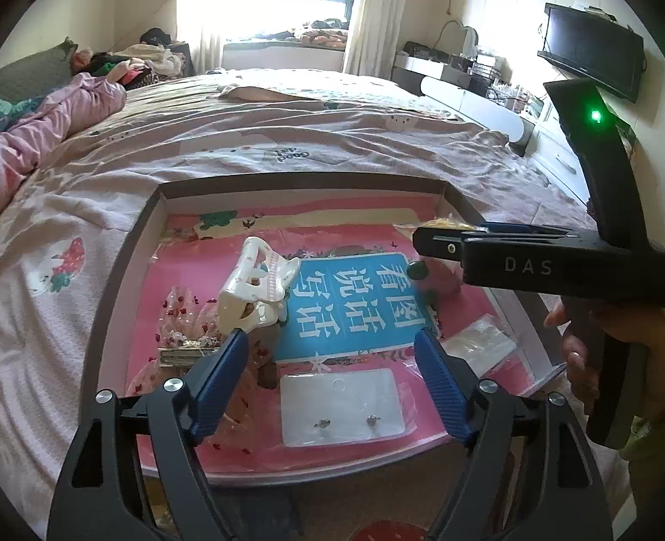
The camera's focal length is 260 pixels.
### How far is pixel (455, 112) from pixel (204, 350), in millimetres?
2008

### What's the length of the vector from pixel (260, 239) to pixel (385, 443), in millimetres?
151

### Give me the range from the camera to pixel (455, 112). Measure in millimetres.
1469

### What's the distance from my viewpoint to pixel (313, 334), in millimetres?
160

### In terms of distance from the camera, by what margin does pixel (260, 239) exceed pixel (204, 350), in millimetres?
61

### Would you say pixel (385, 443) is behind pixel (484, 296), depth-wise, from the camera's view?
No.

